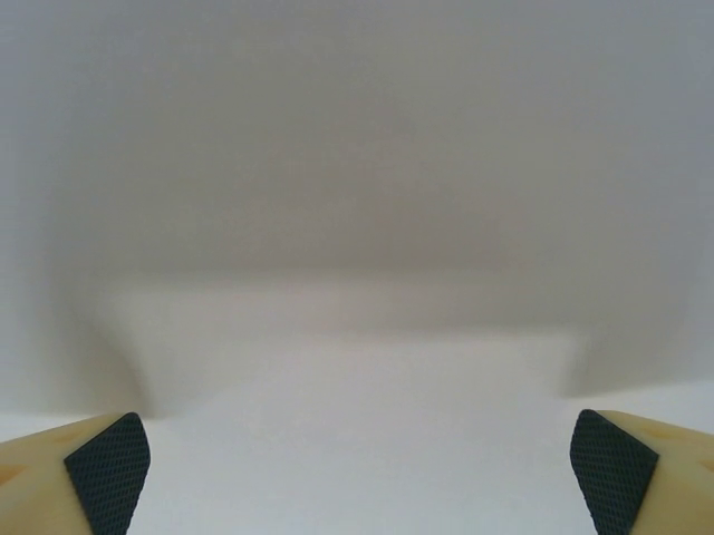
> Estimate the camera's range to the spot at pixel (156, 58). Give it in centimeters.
7.2 cm
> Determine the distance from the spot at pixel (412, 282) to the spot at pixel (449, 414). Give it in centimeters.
3.6 cm
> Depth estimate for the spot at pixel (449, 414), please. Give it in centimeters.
10.3 cm
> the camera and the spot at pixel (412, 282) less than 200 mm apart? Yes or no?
Yes
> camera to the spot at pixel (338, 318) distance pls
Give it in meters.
0.092 m
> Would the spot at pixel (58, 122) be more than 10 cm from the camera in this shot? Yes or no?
No
